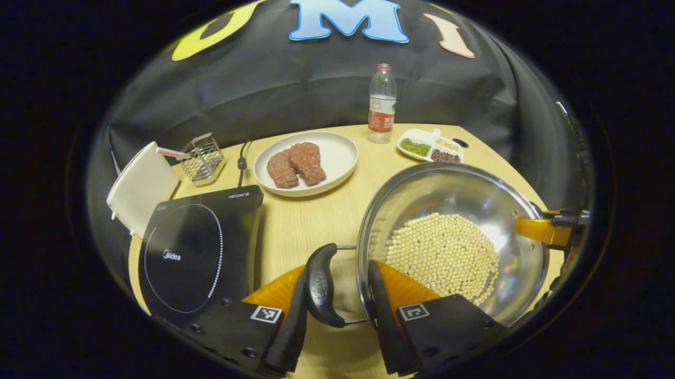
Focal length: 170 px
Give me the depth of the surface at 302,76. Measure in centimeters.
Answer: 36.6 cm
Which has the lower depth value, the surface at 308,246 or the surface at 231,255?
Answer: the surface at 231,255
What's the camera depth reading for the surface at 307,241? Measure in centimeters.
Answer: 22.2 cm
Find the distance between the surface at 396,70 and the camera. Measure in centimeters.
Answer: 36.9 cm
